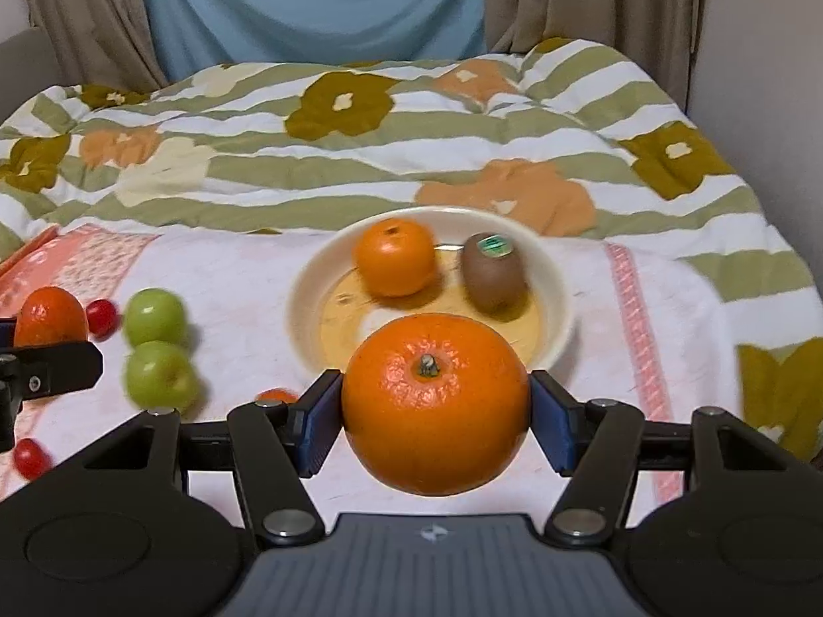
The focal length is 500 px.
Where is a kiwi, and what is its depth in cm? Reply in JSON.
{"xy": [493, 271], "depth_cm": 34.0}
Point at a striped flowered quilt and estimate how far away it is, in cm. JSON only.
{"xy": [359, 147], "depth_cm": 91.9}
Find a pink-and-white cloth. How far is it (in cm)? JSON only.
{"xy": [240, 266], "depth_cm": 42.0}
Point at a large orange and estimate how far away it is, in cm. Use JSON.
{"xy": [435, 403], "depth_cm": 11.6}
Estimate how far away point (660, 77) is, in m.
1.328
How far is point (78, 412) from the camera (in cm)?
29.9
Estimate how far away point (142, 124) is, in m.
1.143
